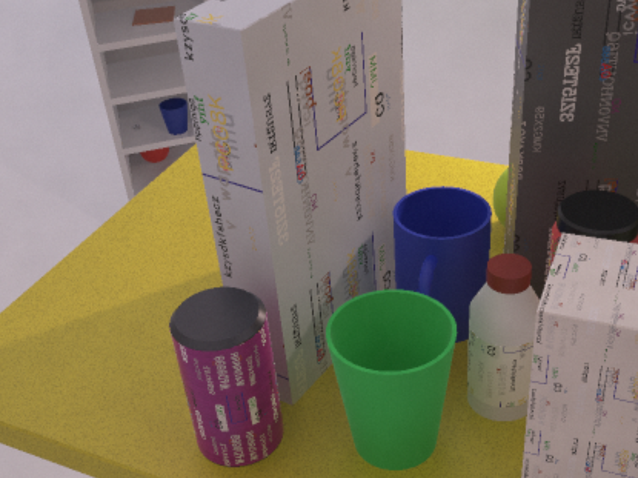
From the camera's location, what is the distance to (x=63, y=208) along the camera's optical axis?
8.441 feet

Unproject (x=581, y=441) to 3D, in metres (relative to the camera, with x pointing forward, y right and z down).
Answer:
(0.470, 0.145, 0.112)

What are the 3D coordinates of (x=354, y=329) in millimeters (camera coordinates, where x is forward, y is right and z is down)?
(615, 25, 65)

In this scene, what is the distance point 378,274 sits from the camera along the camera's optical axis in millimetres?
736

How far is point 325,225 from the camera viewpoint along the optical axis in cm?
63.9

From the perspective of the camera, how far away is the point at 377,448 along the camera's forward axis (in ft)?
1.963

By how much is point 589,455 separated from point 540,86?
27.4cm

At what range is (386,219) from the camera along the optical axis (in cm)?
72.0

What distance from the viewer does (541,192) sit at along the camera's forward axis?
0.674 m

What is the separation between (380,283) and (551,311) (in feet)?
1.041

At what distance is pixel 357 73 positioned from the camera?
0.620 meters

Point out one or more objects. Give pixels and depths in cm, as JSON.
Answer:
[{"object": "can", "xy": [228, 375], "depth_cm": 57.1}, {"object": "cup", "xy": [392, 400], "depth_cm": 55.8}, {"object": "mug", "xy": [443, 255], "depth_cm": 66.7}]

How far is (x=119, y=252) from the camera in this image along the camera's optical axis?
87.1cm

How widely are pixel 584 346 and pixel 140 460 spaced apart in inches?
13.99
